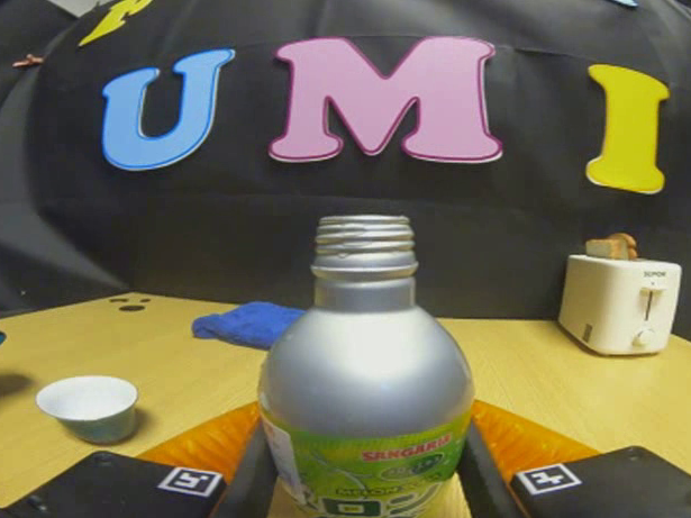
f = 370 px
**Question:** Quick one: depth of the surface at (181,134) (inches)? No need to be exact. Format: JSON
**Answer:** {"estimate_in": 22}

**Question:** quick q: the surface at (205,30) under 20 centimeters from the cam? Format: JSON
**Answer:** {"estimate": false}

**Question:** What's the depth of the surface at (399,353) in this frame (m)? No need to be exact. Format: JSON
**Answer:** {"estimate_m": 0.09}

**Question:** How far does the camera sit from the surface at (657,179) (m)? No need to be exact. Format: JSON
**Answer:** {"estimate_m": 0.44}

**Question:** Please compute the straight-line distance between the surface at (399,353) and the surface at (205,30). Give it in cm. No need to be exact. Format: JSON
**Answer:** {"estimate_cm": 74}

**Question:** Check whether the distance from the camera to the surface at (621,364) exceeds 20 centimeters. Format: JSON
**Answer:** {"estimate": true}

